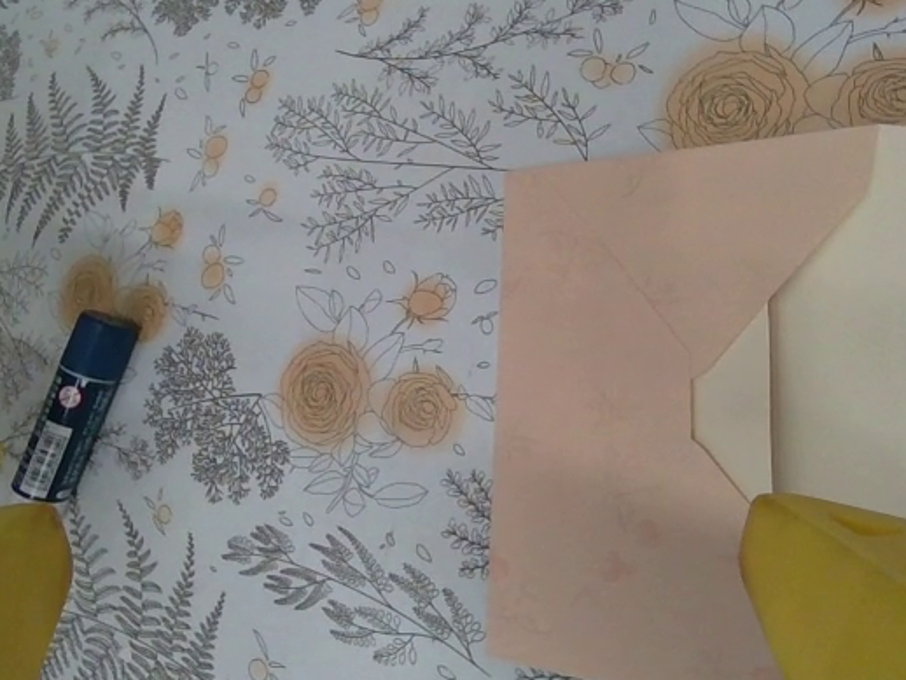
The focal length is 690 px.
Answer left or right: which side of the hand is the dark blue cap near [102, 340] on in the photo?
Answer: left
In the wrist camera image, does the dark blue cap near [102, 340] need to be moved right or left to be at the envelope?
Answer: right
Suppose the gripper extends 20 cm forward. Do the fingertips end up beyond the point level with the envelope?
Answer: yes
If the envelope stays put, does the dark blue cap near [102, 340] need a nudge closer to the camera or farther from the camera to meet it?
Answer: closer
